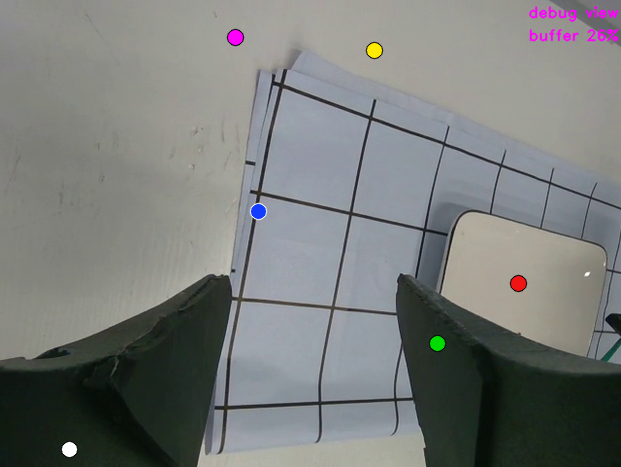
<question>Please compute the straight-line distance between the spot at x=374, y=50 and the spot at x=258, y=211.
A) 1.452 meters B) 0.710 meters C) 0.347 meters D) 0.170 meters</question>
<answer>D)</answer>
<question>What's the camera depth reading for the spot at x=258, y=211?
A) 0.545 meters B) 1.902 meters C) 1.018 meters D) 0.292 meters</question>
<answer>D)</answer>
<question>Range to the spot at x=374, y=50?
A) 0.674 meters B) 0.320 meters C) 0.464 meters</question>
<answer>B)</answer>
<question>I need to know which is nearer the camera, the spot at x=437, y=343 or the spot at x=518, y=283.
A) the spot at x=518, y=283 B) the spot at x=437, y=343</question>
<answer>B)</answer>
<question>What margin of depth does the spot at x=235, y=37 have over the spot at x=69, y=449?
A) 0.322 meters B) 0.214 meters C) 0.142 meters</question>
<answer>B)</answer>
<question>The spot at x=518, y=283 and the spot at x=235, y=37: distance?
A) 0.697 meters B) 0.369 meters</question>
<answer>B)</answer>
